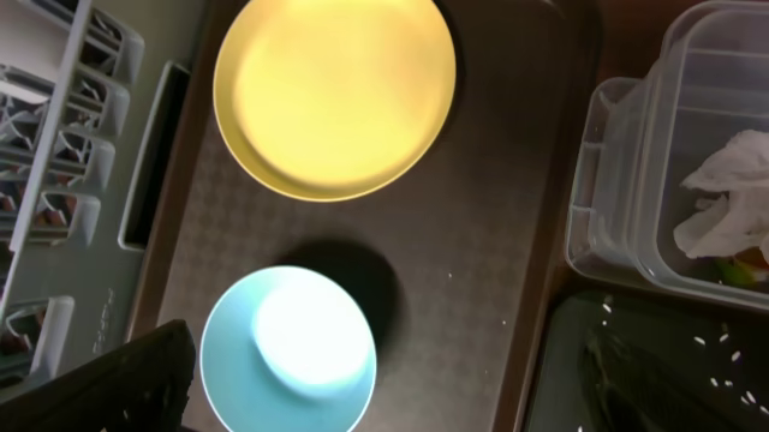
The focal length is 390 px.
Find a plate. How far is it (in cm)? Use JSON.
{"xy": [334, 76], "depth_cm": 30.2}
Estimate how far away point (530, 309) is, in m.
0.262
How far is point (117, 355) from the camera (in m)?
0.073
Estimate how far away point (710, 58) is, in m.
0.208
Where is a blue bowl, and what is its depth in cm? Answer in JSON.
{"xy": [257, 400], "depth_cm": 26.9}
